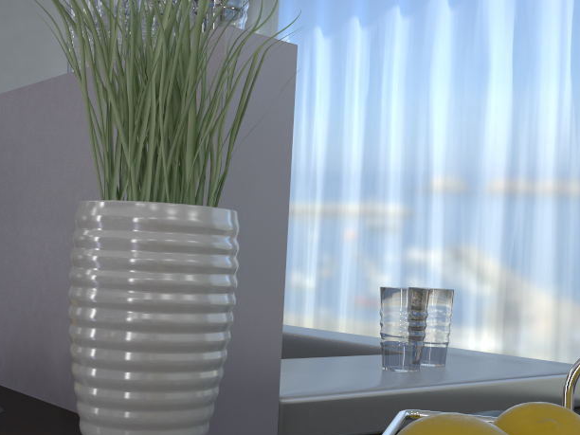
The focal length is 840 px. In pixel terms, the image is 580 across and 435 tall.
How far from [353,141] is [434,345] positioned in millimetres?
3748

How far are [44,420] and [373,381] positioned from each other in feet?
1.35

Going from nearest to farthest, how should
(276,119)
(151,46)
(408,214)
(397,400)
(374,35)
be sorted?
(151,46), (276,119), (397,400), (408,214), (374,35)

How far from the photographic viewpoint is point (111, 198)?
724 mm

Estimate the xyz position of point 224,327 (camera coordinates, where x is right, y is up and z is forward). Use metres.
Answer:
(-0.06, -0.10, 0.73)

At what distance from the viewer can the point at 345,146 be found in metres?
5.01

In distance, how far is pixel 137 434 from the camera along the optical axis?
2.27 ft

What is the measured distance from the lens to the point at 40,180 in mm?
1194

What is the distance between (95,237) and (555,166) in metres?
3.45

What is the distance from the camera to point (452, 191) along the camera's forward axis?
14.1 ft

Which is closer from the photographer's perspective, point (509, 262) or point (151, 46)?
point (151, 46)

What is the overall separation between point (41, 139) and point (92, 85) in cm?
16

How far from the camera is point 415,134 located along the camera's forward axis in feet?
15.0

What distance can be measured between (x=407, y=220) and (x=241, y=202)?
146 inches

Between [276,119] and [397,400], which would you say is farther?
[397,400]

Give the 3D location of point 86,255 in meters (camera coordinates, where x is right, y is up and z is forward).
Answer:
(-0.17, -0.03, 0.70)

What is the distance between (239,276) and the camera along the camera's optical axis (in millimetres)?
885

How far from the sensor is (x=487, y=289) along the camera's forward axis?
414 centimetres

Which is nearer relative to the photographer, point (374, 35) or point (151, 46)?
point (151, 46)

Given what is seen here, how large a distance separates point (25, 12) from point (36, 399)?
449 cm

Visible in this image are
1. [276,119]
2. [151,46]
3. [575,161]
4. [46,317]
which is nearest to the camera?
[151,46]

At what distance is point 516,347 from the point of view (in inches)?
158

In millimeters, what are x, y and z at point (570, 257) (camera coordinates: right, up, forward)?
(1267, -180, 3794)
